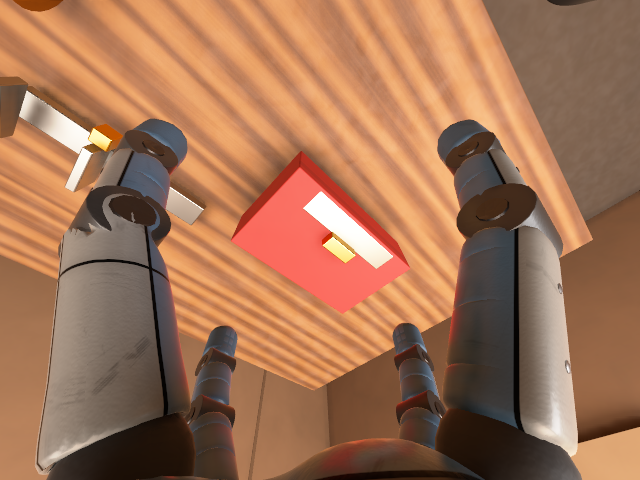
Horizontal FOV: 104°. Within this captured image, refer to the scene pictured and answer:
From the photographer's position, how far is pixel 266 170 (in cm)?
42.0

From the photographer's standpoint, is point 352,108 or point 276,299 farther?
point 276,299

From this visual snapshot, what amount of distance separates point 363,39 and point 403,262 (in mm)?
313

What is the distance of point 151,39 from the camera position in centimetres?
31.9

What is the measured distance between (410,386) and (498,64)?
1.427 ft

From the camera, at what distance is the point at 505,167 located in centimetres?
7.0

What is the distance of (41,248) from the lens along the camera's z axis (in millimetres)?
491

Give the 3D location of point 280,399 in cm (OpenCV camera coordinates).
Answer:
(-28.2, 114.1, 180.0)

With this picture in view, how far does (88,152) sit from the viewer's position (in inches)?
12.54

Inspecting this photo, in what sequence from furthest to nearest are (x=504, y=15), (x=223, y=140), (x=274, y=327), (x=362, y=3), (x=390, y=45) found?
1. (x=504, y=15)
2. (x=274, y=327)
3. (x=223, y=140)
4. (x=390, y=45)
5. (x=362, y=3)

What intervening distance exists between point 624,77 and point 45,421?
6.055 feet

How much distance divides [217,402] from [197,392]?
0.01 metres

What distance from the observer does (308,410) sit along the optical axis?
6.273ft

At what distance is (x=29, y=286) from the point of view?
3.968 feet

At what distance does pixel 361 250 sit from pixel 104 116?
1.392 feet

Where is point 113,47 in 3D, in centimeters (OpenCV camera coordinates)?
(-26.5, -24.7, 32.2)

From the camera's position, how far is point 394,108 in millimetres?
374

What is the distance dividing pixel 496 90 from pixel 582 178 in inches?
58.94

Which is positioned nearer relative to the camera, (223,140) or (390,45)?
(390,45)

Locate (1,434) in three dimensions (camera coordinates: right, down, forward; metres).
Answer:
(-1.149, 0.702, 0.908)

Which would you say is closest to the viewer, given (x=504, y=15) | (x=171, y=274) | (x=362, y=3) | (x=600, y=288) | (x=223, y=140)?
(x=362, y=3)

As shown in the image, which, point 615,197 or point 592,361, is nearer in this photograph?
point 592,361

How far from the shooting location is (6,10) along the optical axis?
0.30m
